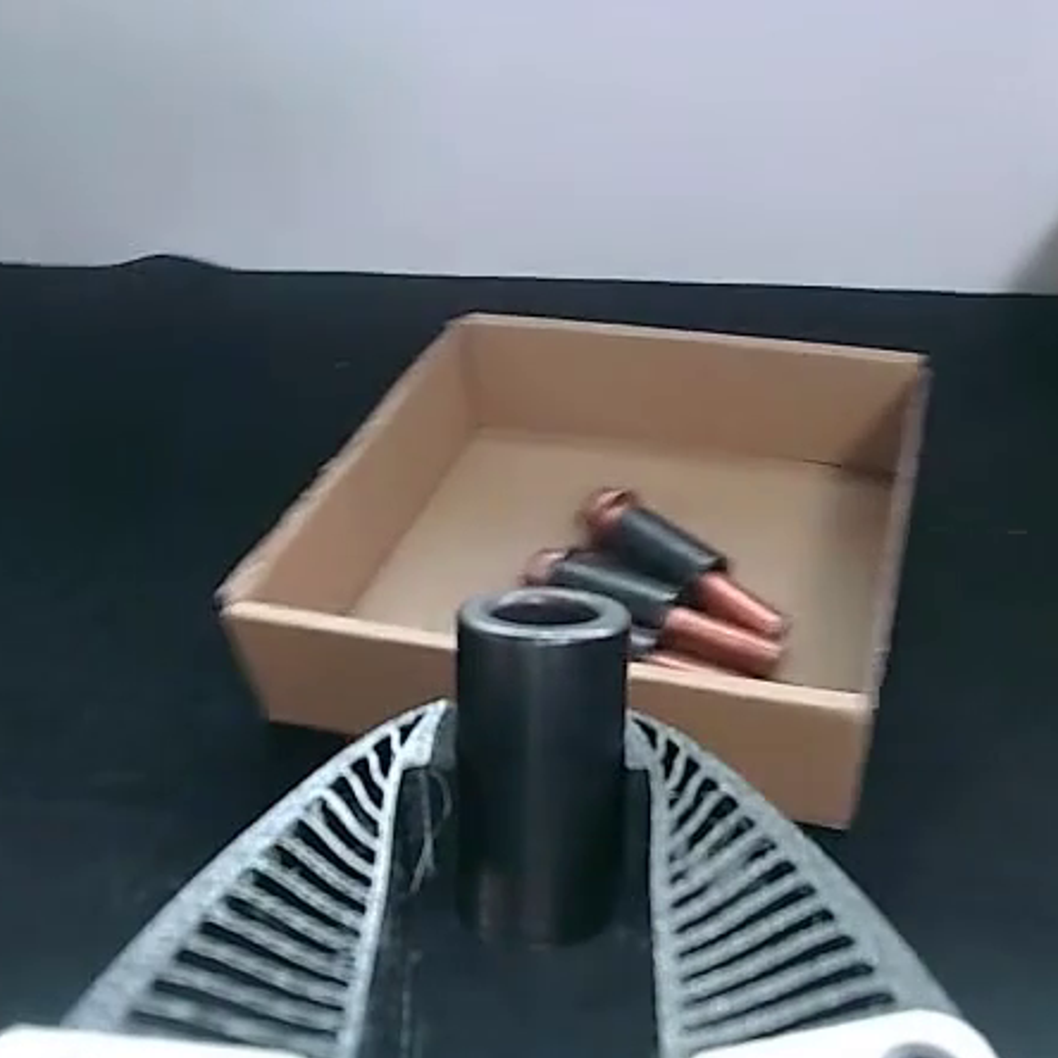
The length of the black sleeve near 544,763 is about 3.9 cm.
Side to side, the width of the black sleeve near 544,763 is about 1.8 cm.
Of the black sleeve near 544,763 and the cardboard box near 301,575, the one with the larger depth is the cardboard box.
